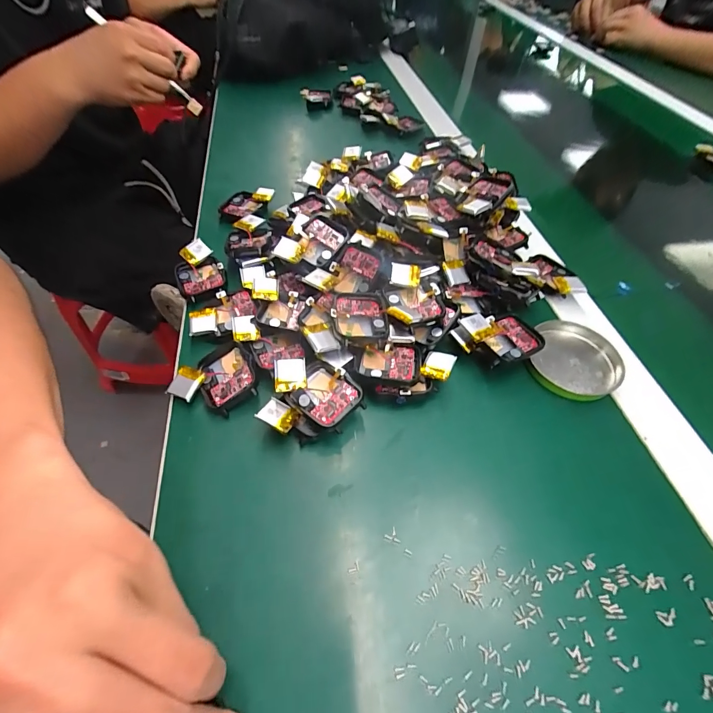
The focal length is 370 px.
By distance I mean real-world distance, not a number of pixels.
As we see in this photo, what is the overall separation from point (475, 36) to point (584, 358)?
135.5 centimetres

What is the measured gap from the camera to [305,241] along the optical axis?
0.290m

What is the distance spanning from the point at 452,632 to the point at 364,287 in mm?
209

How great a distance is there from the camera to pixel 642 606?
0.606ft

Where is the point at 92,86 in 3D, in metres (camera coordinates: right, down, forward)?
(-0.309, -0.316, 0.438)

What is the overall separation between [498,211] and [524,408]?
0.178 meters

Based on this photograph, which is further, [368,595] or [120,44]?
[120,44]

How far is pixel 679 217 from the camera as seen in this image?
1.155 meters

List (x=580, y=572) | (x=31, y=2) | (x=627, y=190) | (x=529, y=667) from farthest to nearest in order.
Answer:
(x=627, y=190)
(x=31, y=2)
(x=580, y=572)
(x=529, y=667)

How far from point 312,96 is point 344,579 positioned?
0.588 metres

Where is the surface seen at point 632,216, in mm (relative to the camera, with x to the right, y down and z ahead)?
(890, -453, 1207)

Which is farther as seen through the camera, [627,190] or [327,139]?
[627,190]

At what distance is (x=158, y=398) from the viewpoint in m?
0.990

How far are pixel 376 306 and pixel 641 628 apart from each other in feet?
0.731

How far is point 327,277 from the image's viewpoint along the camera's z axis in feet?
0.886

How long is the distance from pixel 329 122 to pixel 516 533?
0.539 m

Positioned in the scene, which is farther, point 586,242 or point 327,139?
point 586,242

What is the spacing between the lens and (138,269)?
1.995ft

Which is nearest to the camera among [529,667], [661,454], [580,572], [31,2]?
[529,667]

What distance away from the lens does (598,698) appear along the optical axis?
0.163 m

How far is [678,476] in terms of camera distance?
0.749ft

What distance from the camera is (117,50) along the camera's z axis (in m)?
0.424

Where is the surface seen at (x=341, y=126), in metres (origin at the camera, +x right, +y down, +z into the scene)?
(-0.020, -0.317, 0.516)
